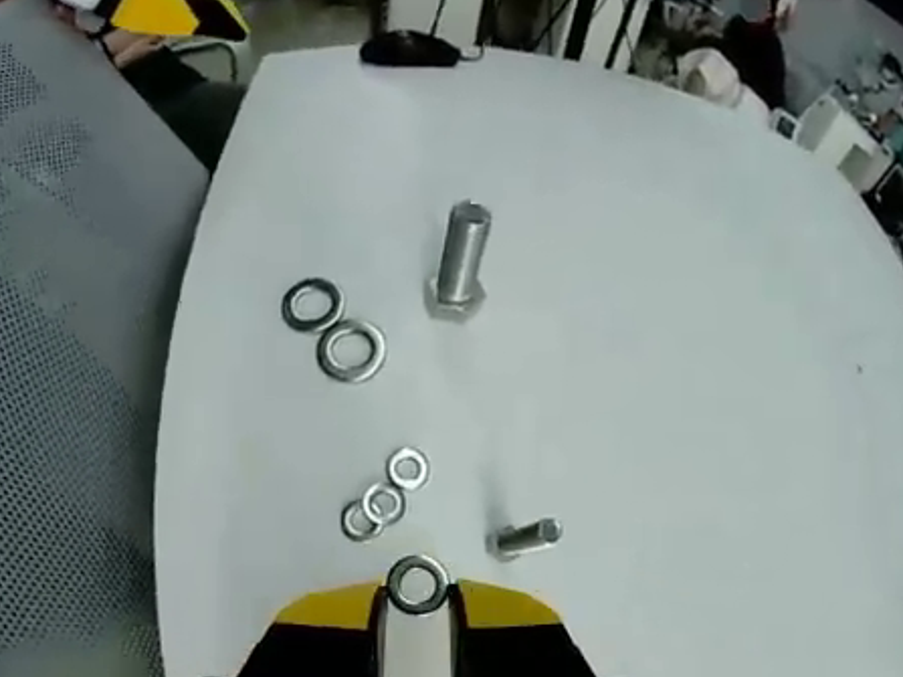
Input: If the camera fired its flash, would the small metal washer at (314, 285) catch less of that light than the black mouse?
Output: no
Input: Which edge of the photo, right or left, is the small metal washer at (314, 285) nearer to?
Output: left
Input: Stretching a string straight from the camera to each, which of the small metal washer at (314, 285) or the black mouse needs more string?
Output: the black mouse
Input: If the items were listed from top to bottom as they appear in the image, would the black mouse come after the small metal washer at (314, 285)?
Output: no
